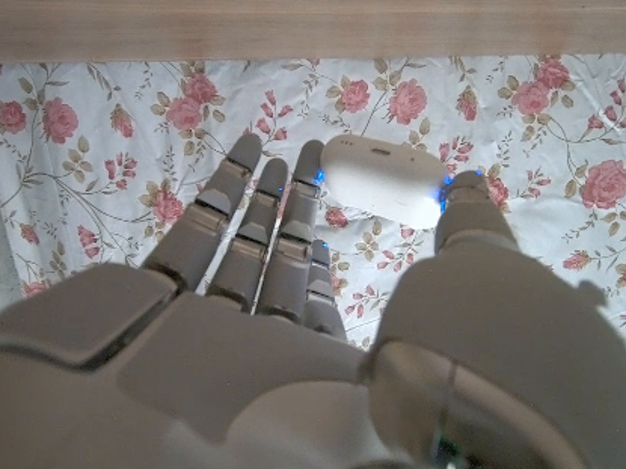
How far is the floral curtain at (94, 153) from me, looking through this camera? Looks like 22.8 in.
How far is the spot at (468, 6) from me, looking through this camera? Looks like 14.7 in.
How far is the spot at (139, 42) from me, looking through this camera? Looks like 17.7 in.
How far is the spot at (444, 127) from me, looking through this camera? Looks like 22.6 in.
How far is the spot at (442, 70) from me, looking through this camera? Looks like 21.9 in.
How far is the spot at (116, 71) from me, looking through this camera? Looks like 21.6 in.
